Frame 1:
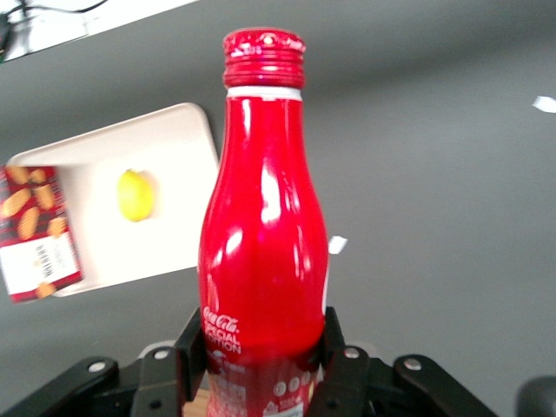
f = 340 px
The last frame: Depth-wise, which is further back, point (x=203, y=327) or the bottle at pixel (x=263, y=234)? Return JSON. {"result": "point (x=203, y=327)"}
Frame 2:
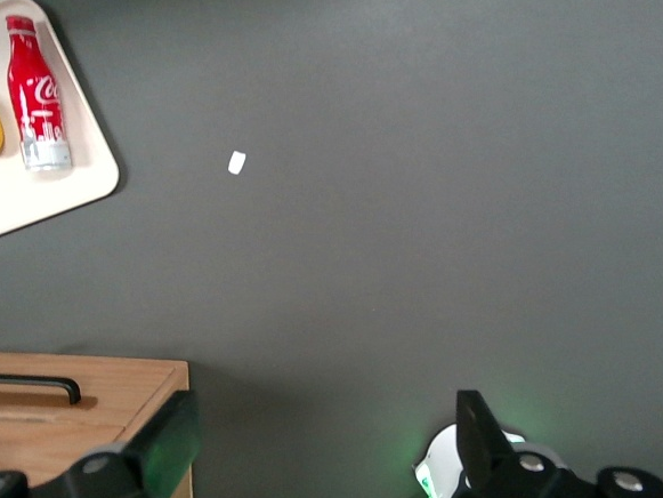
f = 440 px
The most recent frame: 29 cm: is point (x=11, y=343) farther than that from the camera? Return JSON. {"result": true}
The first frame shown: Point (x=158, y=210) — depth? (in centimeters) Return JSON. {"result_cm": 57.0}
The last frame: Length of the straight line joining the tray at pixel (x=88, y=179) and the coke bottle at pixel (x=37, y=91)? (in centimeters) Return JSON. {"result_cm": 12.4}
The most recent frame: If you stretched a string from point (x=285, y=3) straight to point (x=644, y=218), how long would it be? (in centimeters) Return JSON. {"result_cm": 60.5}
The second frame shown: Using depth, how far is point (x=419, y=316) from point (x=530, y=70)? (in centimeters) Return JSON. {"result_cm": 38.9}
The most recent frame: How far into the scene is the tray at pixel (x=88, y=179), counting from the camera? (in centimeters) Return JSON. {"result_cm": 63.3}
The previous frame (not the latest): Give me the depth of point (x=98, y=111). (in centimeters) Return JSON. {"result_cm": 56.2}
